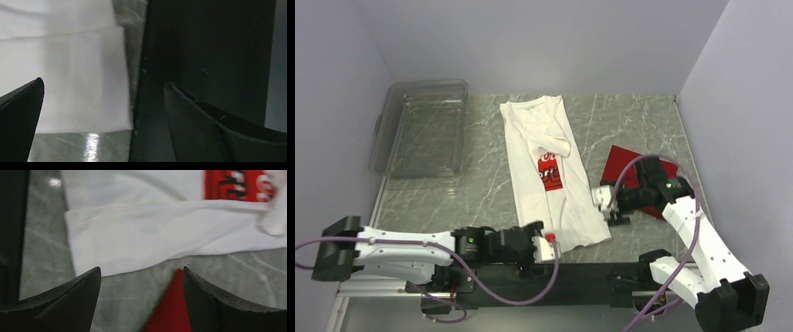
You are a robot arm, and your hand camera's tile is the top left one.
Taken left-right from the claw, the dark strip seen at [205, 6] is located 9.7 cm right.
Only counting the approach direction, the dark strip seen at [205, 6] is forward of the fingertip plane by 10.1 cm.
